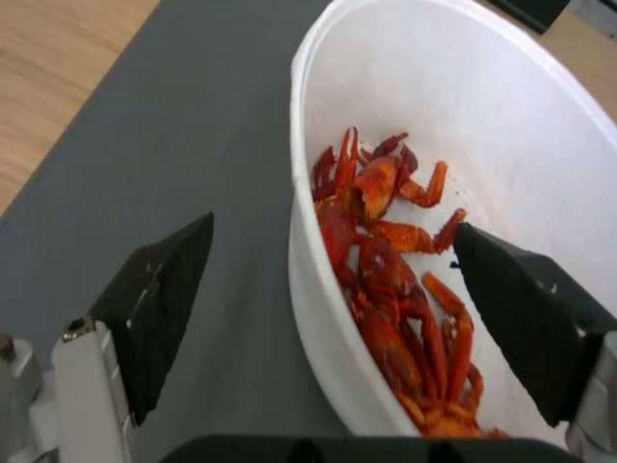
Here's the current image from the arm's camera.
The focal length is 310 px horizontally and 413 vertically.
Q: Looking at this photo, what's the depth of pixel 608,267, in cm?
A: about 18.5 centimeters
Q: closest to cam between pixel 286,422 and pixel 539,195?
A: pixel 286,422
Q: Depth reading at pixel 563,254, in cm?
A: about 20.0 centimeters
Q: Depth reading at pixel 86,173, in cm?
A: about 19.1 centimeters
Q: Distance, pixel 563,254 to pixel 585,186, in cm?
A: about 3.4 centimeters
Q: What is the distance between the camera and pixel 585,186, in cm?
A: about 19.3 centimeters
